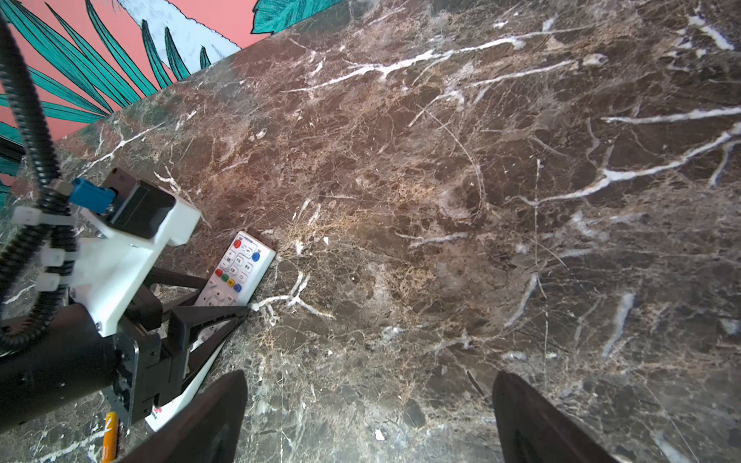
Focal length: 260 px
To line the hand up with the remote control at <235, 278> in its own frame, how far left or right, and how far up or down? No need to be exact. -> Shift 13 cm left and 6 cm down.
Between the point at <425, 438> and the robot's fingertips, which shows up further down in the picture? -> In the picture, the point at <425, 438> appears further down.
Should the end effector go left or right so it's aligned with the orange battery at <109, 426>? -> Left.
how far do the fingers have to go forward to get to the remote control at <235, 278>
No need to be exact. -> Roughly 16 cm.
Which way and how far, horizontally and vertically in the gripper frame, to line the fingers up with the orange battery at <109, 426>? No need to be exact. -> It's 27 cm left and 20 cm down.
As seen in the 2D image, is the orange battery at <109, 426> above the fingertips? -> No.
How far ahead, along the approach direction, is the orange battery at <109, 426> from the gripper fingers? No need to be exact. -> The orange battery at <109, 426>: 10 cm.
